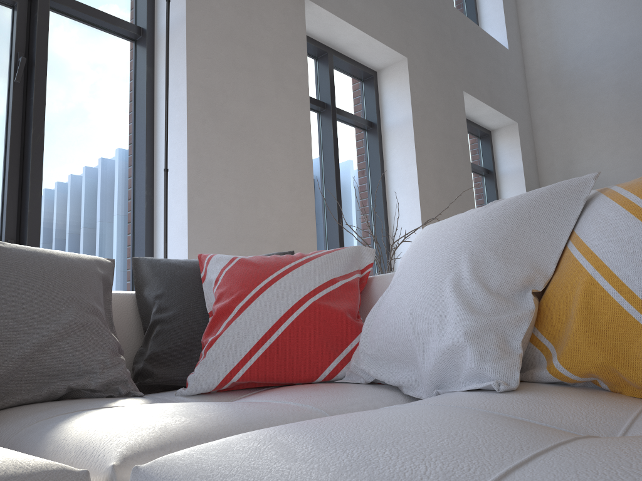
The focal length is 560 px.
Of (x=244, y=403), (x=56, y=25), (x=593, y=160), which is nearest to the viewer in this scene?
(x=244, y=403)

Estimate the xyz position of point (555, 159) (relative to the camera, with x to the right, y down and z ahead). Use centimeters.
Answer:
(283, -98, 672)

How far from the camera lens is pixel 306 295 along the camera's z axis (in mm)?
1399

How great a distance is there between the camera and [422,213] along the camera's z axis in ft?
15.5

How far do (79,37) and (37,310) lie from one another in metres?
2.48

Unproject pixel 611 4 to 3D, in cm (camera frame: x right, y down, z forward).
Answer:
(337, -275, 645)

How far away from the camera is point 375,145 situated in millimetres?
5032

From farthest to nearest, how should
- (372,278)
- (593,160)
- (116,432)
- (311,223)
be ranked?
(593,160) > (311,223) > (372,278) > (116,432)

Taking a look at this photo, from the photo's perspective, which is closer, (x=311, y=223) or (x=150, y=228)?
(x=150, y=228)

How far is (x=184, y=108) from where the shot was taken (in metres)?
3.10

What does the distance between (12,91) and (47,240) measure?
2.54 ft

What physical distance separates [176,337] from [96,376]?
0.28 meters

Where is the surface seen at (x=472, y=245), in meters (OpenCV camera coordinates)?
(0.30, 0.01, 1.09)

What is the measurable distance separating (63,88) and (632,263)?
3.05 meters

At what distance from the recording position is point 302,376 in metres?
1.32

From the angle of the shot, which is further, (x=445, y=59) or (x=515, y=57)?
(x=515, y=57)

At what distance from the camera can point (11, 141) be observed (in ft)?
9.11

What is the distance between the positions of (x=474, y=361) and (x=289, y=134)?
9.54 feet

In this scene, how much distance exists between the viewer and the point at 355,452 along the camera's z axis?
533 millimetres

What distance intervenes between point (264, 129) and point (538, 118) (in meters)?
4.66

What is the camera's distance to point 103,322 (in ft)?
4.47

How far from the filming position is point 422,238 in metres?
1.27

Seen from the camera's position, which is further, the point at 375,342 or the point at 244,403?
the point at 375,342
